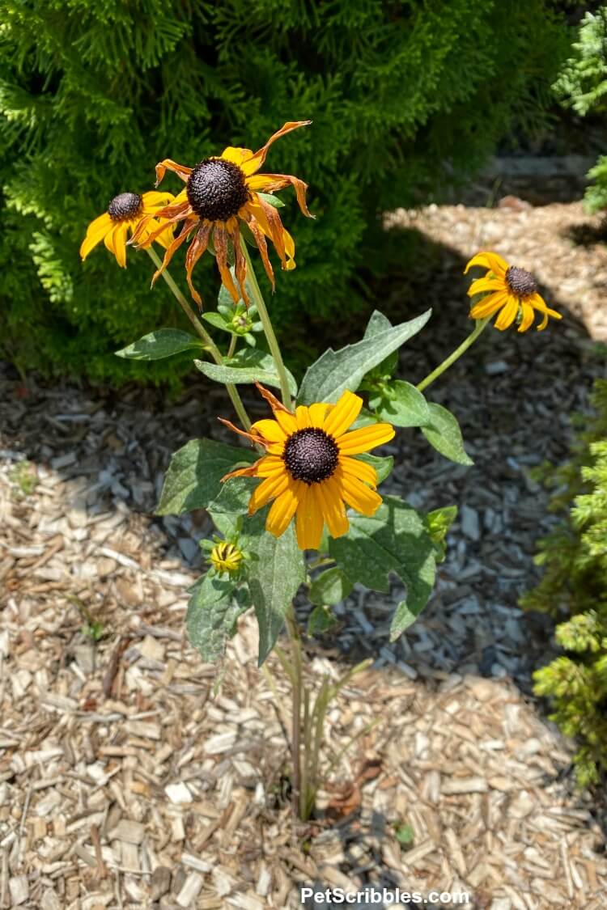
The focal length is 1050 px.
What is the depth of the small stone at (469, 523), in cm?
100.9
